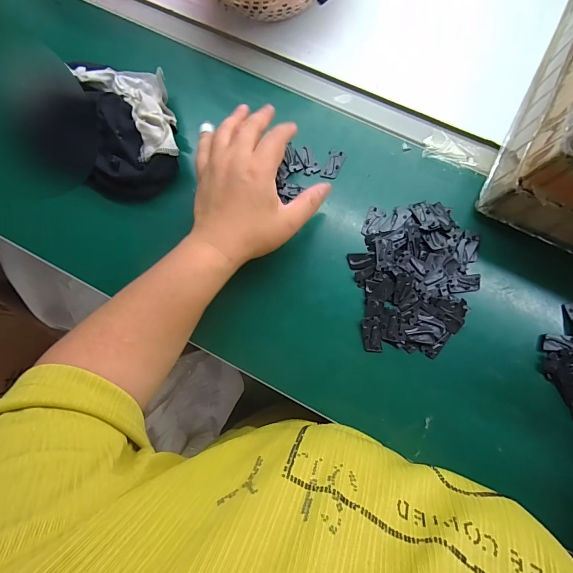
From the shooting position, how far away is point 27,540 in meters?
0.145

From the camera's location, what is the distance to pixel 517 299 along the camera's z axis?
0.353m

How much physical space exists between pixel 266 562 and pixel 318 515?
37mm

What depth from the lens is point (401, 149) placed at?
0.383 metres

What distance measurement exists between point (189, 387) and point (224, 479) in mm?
736

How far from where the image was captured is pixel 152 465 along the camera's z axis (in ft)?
0.754

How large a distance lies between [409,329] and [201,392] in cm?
71.8

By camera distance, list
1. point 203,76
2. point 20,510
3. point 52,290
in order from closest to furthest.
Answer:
point 20,510, point 203,76, point 52,290

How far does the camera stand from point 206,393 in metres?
0.937

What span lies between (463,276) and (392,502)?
229 millimetres

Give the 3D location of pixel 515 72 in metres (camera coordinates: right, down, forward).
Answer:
(0.251, -0.234, 0.387)

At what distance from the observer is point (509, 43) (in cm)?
39.8

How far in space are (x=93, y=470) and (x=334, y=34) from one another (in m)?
0.493

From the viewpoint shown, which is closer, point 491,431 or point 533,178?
point 533,178

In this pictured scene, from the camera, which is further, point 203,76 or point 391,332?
point 203,76

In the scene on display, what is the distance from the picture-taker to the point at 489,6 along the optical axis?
0.412 meters

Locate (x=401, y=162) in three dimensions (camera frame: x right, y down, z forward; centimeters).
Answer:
(12.4, -13.4, 38.2)

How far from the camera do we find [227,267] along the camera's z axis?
1.023ft

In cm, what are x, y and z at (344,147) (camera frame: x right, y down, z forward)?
(6.3, -15.2, 38.8)

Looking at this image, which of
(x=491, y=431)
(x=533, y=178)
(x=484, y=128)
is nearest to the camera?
(x=533, y=178)

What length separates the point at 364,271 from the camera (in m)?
0.360

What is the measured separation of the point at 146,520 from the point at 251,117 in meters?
0.321

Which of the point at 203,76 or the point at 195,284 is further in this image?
the point at 203,76
